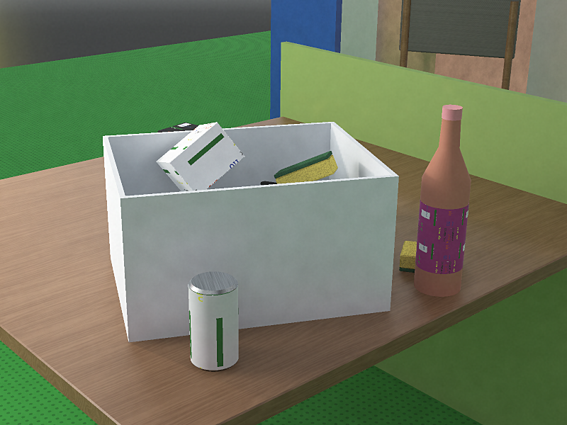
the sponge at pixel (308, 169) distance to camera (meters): 1.37
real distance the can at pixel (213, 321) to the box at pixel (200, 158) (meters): 0.28
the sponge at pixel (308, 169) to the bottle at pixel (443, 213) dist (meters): 0.22
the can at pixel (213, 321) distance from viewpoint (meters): 1.15
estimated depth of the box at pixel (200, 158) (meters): 1.31
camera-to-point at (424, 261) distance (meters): 1.39
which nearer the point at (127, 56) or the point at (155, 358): point at (155, 358)
